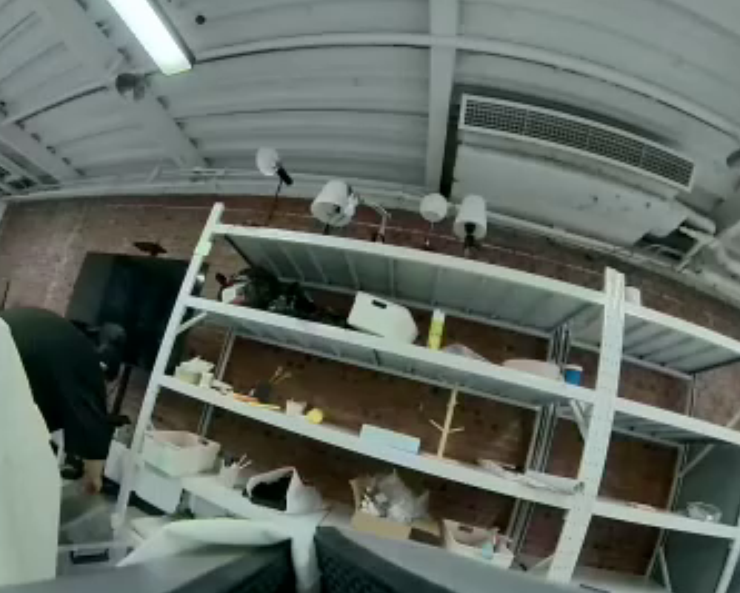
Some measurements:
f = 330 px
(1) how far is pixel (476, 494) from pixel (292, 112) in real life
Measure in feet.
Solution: ~8.5 feet
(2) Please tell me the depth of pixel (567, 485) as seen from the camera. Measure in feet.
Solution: The camera is 3.5 feet from pixel (567, 485).
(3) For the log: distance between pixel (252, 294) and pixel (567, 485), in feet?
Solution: Around 5.2 feet.
